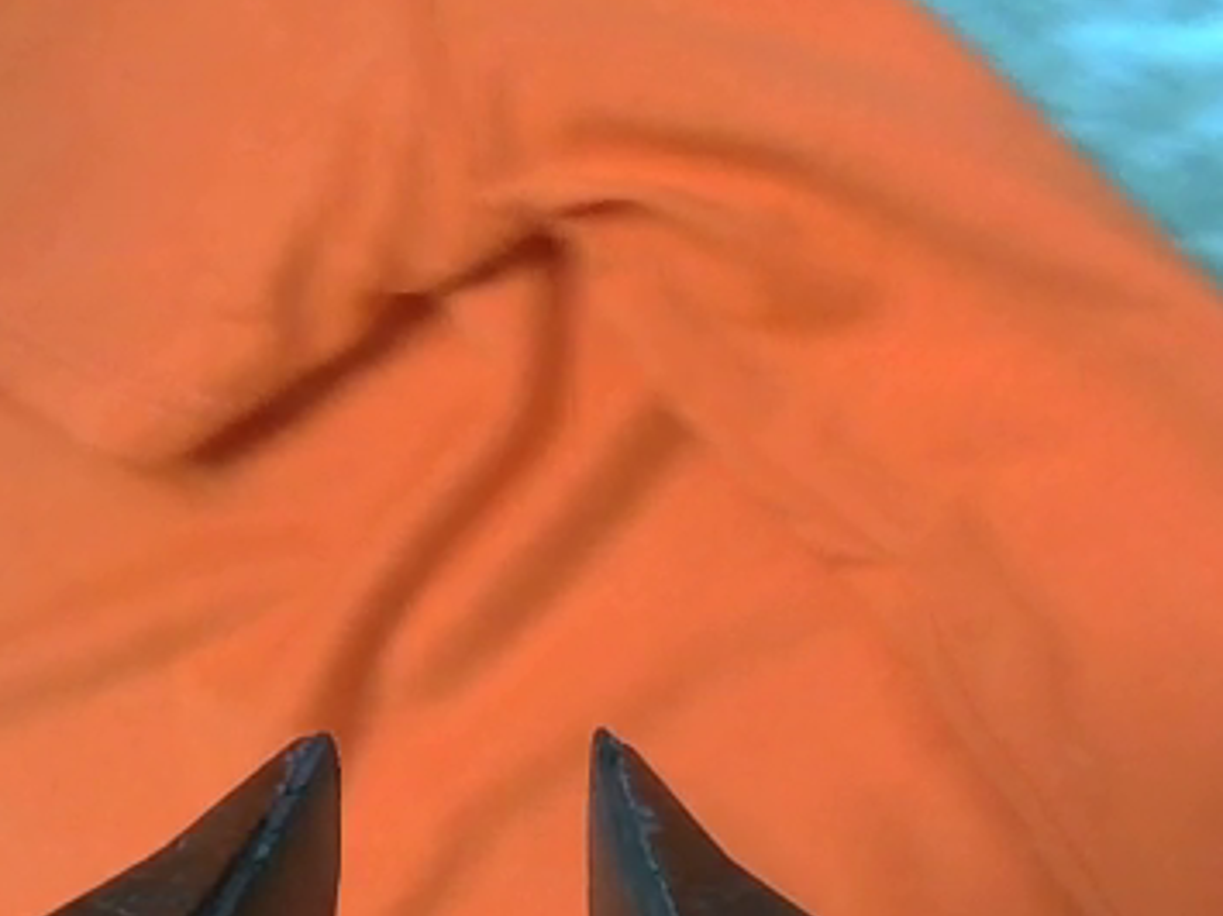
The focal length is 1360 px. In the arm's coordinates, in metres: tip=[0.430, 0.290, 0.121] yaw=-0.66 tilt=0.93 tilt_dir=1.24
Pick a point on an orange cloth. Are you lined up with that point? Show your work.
Orange cloth: at (153, 284)
Going straight down, the gripper lands at: (708, 703)
Offset right in the image ≈ -0.115 m
Offset up in the image ≈ 0.083 m
Image right, in the arm's axes = (cos(yaw), sin(yaw)) = (cos(-0.66), sin(-0.66)) = (0.790, -0.613)
Image up, in the arm's axes = (-sin(yaw), cos(yaw)) = (0.613, 0.790)
Move = offset right × image right + offset up × image up = -0.115 × (0.790, -0.613) + 0.083 × (0.613, 0.790) = (-0.040, 0.136) m
Target = tip + move = (0.430, 0.290) + (-0.040, 0.136) = (0.390, 0.426) m
Length of the move = √((-0.040)² + 0.136²) = 0.142 m
Lined up (within 0.02 m)? 0.142 ≥ 0.02, so no
